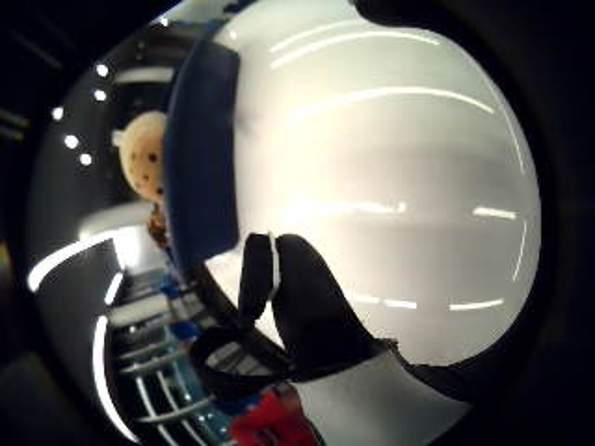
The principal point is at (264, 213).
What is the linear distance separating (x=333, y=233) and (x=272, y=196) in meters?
0.076

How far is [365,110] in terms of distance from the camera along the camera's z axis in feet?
0.284

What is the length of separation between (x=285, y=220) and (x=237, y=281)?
15.0cm

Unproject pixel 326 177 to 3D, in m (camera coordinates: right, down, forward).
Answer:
(0.055, -0.032, 0.121)

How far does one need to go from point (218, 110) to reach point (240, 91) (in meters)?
0.053

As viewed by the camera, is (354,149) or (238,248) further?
(238,248)

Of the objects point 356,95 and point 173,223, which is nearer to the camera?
point 356,95

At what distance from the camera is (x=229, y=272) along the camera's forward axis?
0.240m

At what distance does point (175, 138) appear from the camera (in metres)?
0.129

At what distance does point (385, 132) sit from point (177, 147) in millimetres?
198

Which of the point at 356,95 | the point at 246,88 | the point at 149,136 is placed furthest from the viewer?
the point at 246,88

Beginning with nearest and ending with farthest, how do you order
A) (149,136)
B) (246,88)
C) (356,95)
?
1. (356,95)
2. (149,136)
3. (246,88)

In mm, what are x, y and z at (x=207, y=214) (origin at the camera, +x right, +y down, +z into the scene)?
(-71, 1, 172)

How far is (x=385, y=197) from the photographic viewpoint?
9.1 cm

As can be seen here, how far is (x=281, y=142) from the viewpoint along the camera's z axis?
0.145 m

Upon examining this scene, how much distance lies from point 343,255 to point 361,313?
6.8 cm

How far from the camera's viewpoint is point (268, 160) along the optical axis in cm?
16.0

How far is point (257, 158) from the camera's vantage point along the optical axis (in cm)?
17.0

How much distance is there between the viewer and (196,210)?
16.0 centimetres

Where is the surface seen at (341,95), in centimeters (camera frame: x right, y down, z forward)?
(6.9, -10.7, 9.6)

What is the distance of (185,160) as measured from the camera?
0.473 ft

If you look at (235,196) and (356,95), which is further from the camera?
(235,196)

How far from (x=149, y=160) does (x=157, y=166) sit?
0.035 ft
